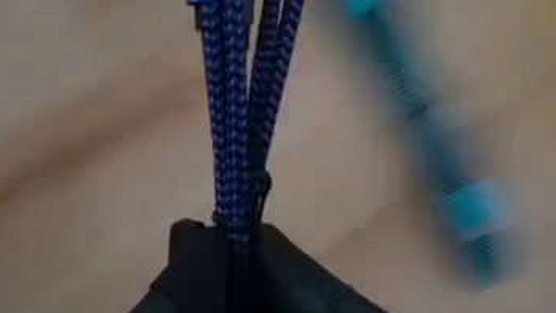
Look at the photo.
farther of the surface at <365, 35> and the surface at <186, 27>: the surface at <365, 35>
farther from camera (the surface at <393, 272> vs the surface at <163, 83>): the surface at <393, 272>
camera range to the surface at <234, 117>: 98 millimeters
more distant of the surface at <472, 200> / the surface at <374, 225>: the surface at <472, 200>
